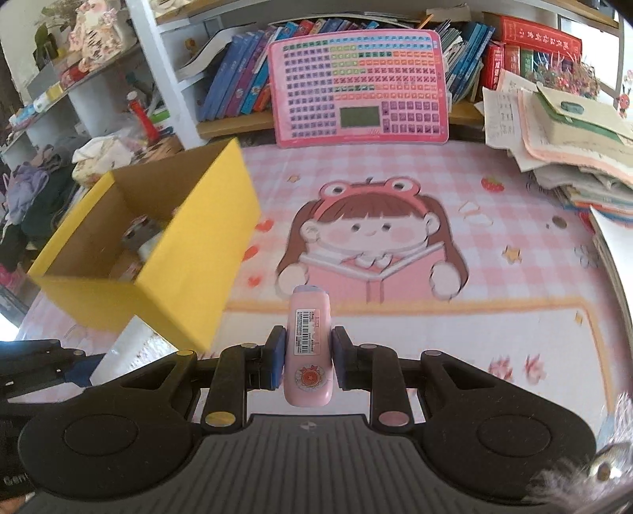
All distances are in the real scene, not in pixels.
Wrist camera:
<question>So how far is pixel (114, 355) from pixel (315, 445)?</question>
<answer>13.1 cm</answer>
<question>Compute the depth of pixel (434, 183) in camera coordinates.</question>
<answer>38.7 cm</answer>
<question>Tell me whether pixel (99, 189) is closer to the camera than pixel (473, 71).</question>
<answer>yes</answer>
